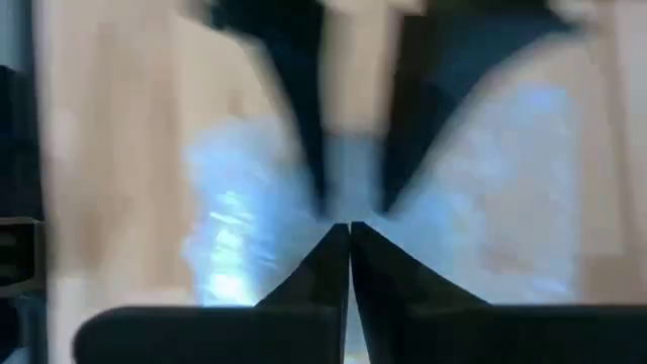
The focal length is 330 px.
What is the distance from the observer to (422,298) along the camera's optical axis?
5.9 centimetres

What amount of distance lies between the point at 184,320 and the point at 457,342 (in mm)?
34

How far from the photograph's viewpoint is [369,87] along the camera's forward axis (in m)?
0.21

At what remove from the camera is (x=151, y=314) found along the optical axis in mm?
33

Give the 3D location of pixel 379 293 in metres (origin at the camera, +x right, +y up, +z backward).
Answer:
(0.012, -0.025, -0.073)

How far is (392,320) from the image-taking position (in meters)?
0.07

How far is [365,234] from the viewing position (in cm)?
9.2

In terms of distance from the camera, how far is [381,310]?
72mm

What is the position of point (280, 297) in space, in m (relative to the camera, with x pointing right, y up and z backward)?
(-0.008, -0.021, -0.059)

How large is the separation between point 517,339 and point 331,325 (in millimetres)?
20

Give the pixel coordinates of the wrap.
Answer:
(351, 206)

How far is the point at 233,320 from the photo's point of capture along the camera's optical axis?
0.03 metres

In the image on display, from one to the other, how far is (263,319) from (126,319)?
0.55 inches

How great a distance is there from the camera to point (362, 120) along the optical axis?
8.31 inches
